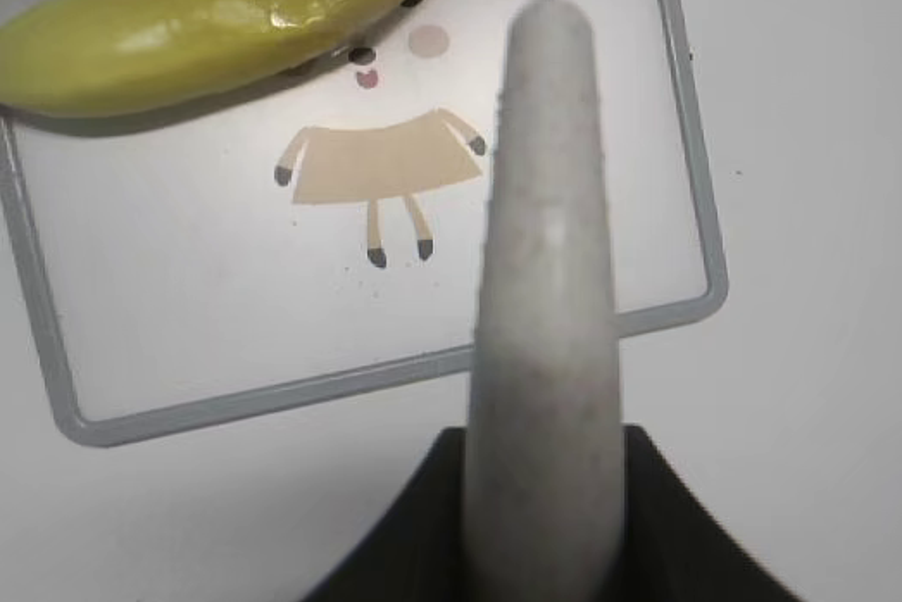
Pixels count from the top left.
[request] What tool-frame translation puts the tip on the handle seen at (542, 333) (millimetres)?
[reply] Left 1 millimeter; up 35 millimeters; back 20 millimeters
